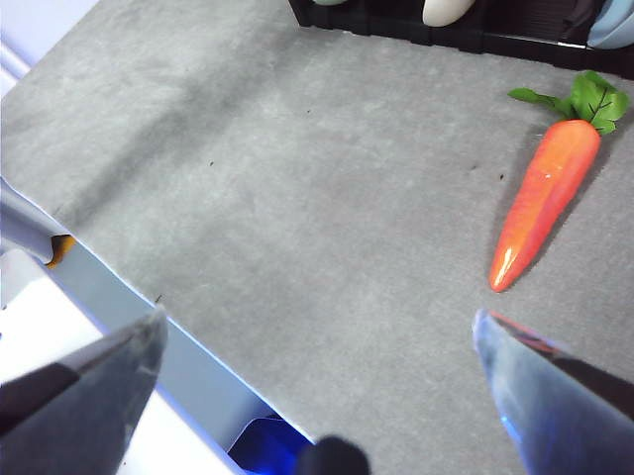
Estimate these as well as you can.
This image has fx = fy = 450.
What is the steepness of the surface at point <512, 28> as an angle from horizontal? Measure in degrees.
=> 23 degrees
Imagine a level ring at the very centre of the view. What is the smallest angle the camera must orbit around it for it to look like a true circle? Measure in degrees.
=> 34 degrees
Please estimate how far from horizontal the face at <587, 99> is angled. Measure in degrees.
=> 22 degrees
